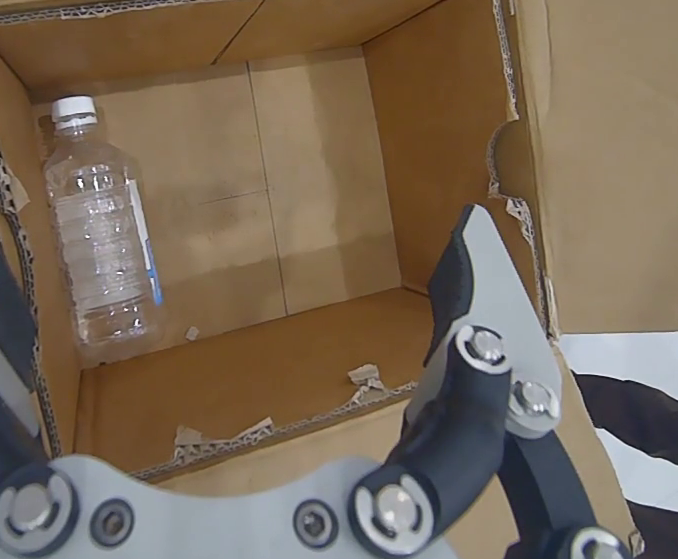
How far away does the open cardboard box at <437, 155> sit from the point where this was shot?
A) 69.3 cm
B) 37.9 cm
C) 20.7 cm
B)
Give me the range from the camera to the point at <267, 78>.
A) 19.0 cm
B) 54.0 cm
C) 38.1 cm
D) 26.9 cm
C)
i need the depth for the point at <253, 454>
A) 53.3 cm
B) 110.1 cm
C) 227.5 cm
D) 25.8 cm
D)
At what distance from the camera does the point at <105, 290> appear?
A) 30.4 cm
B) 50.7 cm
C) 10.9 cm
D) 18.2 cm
A)
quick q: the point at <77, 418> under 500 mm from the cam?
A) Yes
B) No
A)
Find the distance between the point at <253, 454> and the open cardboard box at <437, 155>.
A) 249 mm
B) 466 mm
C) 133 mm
A)
